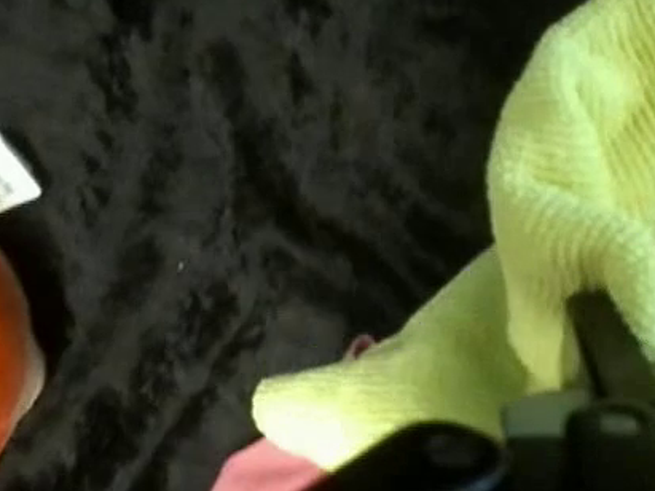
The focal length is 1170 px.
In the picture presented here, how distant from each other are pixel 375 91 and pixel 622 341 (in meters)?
0.16

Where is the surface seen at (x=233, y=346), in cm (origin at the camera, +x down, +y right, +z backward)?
(2.8, -2.6, -33.1)

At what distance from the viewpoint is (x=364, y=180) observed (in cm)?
31.0

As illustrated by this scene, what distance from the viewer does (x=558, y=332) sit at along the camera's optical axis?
0.540 ft

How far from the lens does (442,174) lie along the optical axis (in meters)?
0.31

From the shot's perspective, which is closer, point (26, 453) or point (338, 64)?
point (338, 64)

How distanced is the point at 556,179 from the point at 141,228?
177 millimetres

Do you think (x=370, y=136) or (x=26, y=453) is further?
(x=26, y=453)

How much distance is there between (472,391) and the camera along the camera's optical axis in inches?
7.21

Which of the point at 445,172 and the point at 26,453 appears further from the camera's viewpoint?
the point at 26,453

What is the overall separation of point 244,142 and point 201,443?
92 millimetres

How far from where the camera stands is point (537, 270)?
164mm

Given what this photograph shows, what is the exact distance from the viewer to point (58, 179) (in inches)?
12.66

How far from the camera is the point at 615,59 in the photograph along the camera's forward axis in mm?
173

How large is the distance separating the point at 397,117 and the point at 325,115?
1.9 centimetres

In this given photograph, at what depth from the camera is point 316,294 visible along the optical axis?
1.057ft

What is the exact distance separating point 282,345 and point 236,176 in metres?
0.05

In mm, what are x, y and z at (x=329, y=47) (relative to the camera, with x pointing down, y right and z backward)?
(-51, 1, -300)

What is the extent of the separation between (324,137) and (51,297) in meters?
0.09

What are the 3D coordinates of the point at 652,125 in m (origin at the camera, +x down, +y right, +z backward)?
(-0.018, 0.049, -0.173)

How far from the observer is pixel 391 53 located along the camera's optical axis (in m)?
0.30
